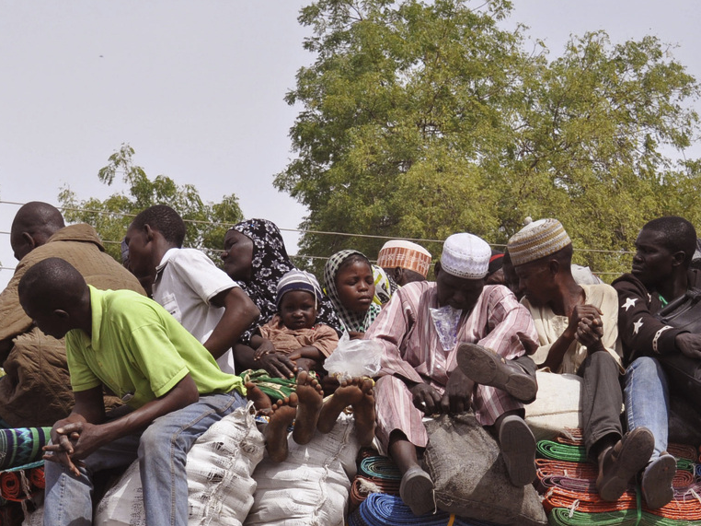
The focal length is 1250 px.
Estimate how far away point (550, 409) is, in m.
5.43
